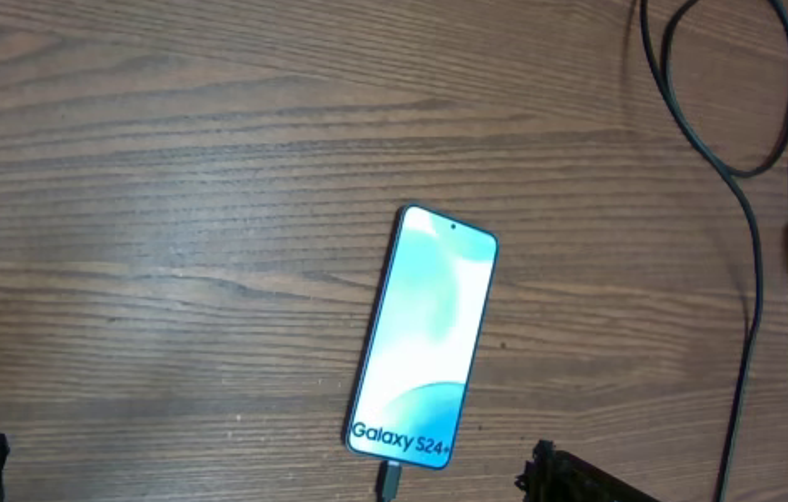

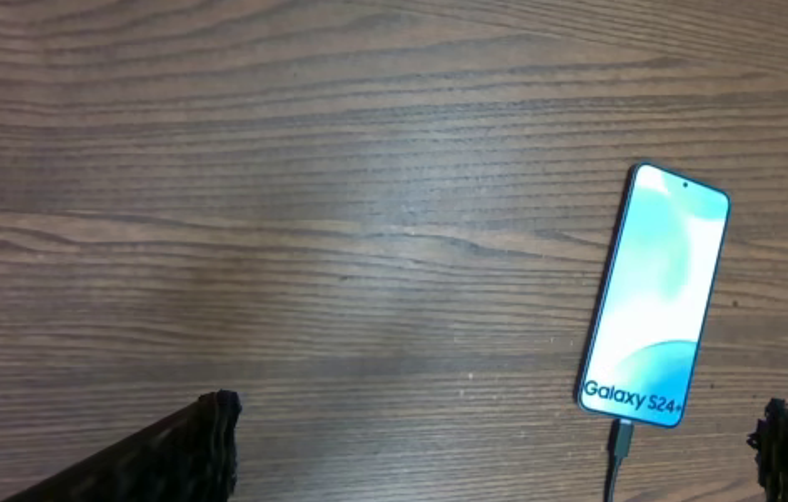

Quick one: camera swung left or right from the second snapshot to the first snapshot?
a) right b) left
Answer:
a)
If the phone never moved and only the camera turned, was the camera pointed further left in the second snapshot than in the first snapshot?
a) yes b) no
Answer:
a)
